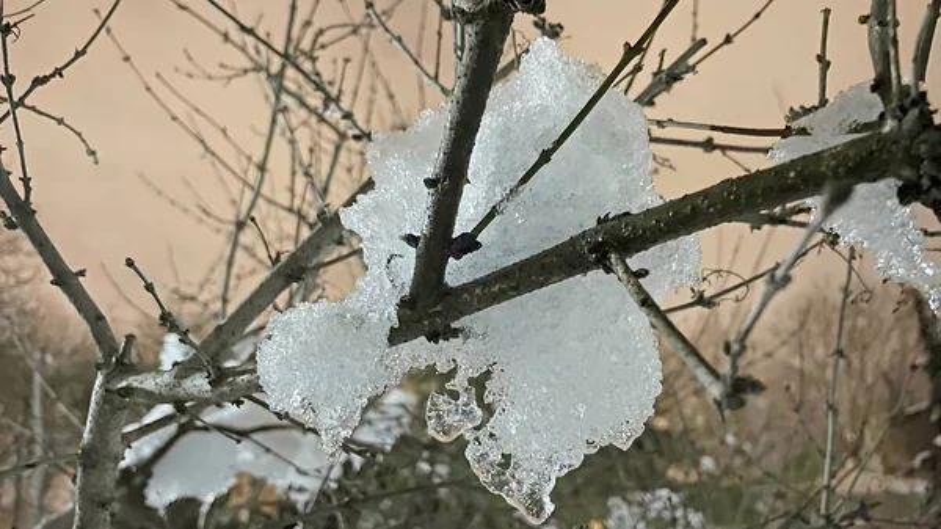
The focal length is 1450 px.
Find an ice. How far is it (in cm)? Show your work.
Position in the image: (518, 341)
Endpoints: (334, 445), (612, 96)
Apparent span = √((612 - 334)² + (445 - 96)²) = 446 px
Physical span ≈ 15.0 cm
Depth = focal length · physical span / apparent span = 1450 · 15.0 / 446 = 48.8 cm
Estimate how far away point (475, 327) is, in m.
0.483
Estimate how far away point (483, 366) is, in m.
0.492
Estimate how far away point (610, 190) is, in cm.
48.7
